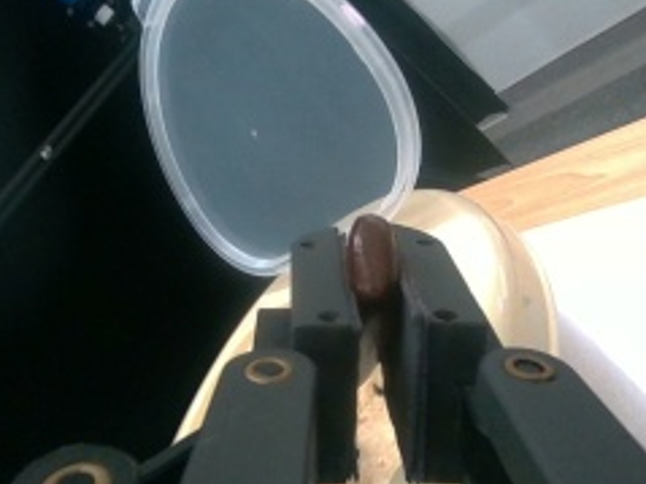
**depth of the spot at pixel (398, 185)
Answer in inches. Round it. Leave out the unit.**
8

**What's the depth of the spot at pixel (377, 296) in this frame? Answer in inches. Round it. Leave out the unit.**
4

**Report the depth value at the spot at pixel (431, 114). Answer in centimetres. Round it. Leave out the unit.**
140

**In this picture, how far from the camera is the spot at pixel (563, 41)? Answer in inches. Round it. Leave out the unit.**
69

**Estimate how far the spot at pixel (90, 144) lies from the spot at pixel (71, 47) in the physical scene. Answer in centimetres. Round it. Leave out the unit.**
21

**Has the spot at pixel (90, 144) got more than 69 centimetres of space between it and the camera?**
yes

